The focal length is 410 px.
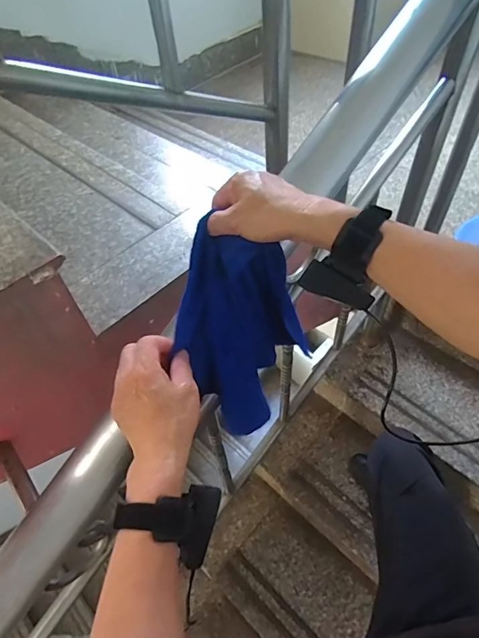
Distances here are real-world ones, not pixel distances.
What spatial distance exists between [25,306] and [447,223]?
1291 millimetres

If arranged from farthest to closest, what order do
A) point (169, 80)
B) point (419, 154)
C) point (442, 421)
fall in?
point (442, 421), point (419, 154), point (169, 80)

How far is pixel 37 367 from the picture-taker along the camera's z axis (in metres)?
0.601

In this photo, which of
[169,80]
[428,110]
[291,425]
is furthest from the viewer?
[291,425]

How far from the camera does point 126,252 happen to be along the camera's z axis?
734mm

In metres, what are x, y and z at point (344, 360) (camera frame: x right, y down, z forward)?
(0.309, 0.122, 1.219)

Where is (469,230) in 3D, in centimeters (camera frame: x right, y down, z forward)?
(72.1, -27.7, 130.0)

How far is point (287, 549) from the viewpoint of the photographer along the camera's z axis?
1.165m

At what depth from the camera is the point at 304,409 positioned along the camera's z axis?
1.308 metres

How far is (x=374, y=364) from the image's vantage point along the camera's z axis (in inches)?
47.69

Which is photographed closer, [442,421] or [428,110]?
[428,110]

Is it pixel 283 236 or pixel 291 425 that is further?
pixel 291 425

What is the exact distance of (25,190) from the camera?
879 millimetres

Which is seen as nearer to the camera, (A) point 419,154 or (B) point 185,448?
(B) point 185,448

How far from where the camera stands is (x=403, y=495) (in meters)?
0.618

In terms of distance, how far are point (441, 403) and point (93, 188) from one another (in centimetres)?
102.1

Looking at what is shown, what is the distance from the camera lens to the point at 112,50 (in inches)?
71.58

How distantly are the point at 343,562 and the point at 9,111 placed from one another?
4.988 ft

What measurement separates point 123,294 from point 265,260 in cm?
30.8

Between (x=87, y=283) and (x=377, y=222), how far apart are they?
50.1cm

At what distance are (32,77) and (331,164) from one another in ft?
1.133

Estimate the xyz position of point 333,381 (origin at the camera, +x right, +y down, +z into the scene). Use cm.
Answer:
(27.1, 18.0, 119.9)

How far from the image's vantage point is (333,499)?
1.111 metres
